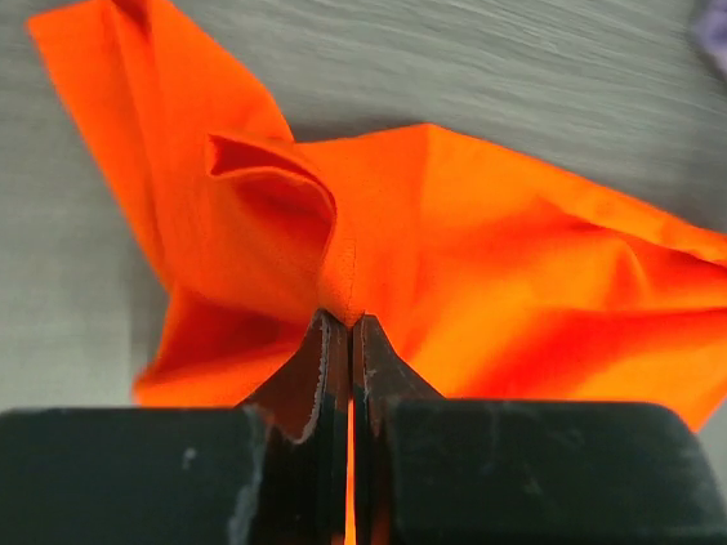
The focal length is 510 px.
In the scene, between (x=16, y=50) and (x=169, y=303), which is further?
(x=169, y=303)

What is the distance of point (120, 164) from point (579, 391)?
0.849 feet

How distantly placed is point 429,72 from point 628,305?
0.183 metres

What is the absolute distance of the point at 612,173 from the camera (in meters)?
0.301

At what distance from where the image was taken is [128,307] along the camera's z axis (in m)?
0.207

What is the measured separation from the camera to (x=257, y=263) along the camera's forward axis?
0.620 feet

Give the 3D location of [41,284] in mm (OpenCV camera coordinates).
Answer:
(-123, 4, 191)

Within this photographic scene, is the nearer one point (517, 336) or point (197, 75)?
point (197, 75)

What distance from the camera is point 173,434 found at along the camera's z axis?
3.3 cm

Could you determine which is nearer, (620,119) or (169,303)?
(169,303)

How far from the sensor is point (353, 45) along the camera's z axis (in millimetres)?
217

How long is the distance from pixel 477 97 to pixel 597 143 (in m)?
0.089

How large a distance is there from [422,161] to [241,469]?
21.8cm

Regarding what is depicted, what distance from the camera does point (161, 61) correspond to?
0.586 ft

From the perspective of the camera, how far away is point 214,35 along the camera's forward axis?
193mm

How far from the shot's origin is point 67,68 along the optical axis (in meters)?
0.173

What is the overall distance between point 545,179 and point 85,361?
23.4cm

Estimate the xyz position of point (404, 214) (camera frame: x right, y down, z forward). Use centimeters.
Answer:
(1.9, -2.7, 23.7)

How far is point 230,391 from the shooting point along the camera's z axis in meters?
0.201

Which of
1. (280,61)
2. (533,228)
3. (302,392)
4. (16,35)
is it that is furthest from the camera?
(533,228)

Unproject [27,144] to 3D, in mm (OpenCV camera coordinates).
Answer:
(-120, -46, 178)

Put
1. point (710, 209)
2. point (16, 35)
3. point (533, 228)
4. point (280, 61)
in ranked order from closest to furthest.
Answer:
point (16, 35) < point (280, 61) < point (533, 228) < point (710, 209)

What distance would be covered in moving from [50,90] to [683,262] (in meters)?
0.341
